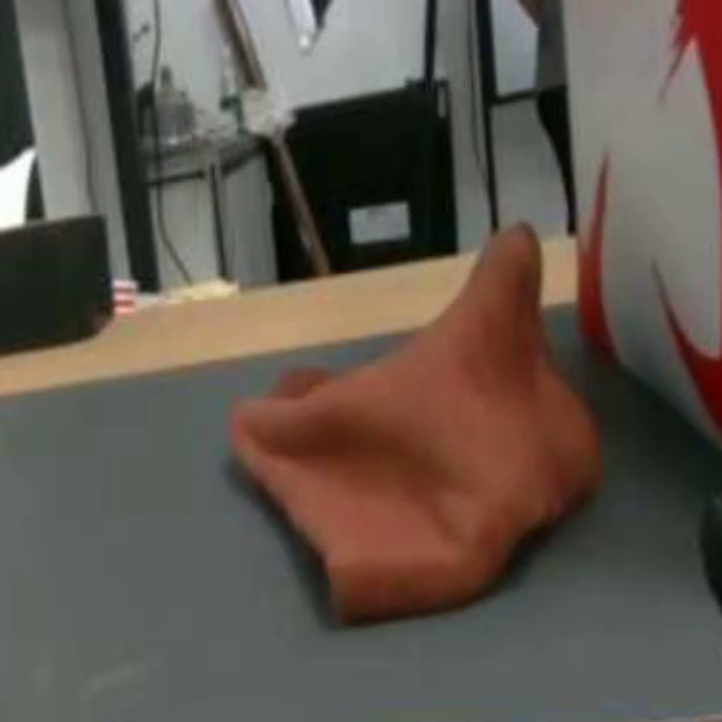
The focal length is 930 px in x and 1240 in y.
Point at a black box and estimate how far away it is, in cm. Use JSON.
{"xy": [25, 287], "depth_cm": 78.5}
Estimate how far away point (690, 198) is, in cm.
31.1
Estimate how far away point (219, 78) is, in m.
2.793
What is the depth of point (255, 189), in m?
2.473
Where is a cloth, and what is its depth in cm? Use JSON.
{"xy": [418, 464], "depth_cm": 30.7}
